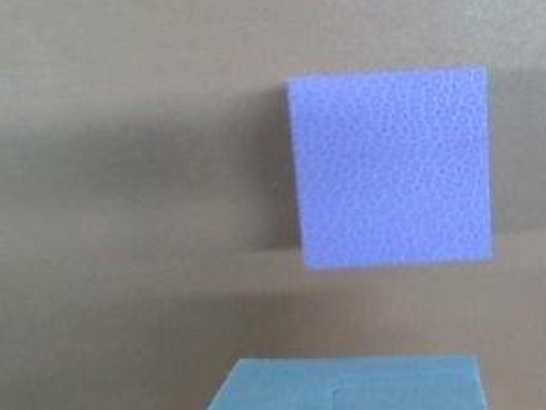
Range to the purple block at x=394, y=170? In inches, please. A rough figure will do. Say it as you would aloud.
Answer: eight inches
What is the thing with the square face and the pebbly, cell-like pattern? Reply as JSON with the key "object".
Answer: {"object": "block"}
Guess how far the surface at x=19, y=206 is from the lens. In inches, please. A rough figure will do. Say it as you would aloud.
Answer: twelve inches
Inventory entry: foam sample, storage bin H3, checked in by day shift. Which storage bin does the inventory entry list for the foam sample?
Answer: Bin H3
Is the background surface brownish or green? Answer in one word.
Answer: Brownish
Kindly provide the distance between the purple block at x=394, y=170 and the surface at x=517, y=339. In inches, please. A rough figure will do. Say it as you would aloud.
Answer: four inches
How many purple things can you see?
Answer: There is one purple thing.
